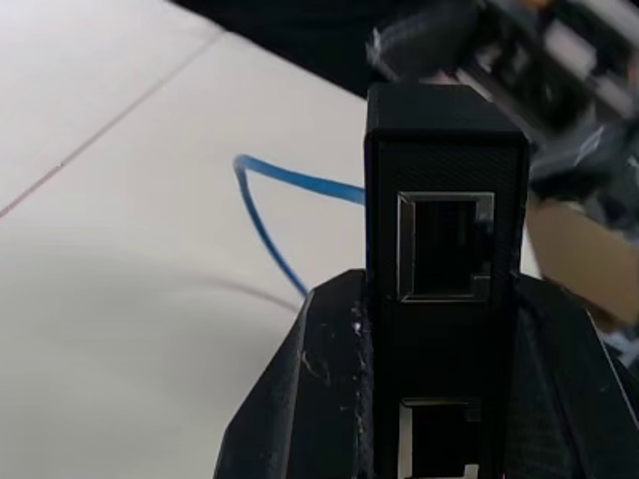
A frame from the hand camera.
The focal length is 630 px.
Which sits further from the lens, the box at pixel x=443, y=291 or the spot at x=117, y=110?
spot at x=117, y=110

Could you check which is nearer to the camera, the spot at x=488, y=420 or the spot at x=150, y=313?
spot at x=488, y=420

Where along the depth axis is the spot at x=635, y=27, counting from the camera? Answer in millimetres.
207

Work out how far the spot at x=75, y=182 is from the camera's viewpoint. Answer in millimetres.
365

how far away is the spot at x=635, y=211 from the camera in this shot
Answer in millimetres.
312

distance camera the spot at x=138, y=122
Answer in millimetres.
442

